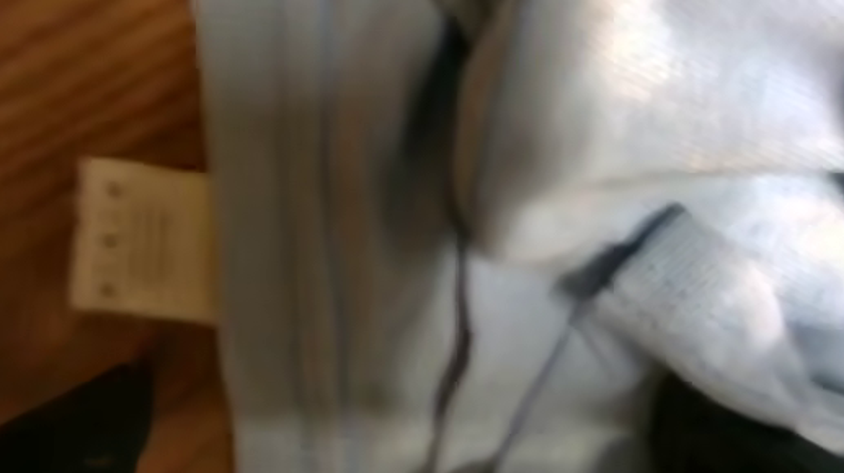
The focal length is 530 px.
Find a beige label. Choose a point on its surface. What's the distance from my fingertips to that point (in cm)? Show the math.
Where the fingertips would meet: pixel (401, 395), depth ≈ 9.5 cm
Beige label: pixel (144, 238), depth ≈ 9.0 cm
Ahead = object depth − fingertip depth = 9.0 − 9.5 = -0.5 cm
Right of the fingertips ≈ -4.4 cm
Down from the fingertips ≈ -2.8 cm
Total distance = √(ahead² + right² + down²) = √((-0.5)² + (-4.4)² + (-2.8)²) = 5.2 cm
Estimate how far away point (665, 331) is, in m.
0.08
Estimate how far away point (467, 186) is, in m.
0.07
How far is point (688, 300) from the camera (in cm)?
7.6
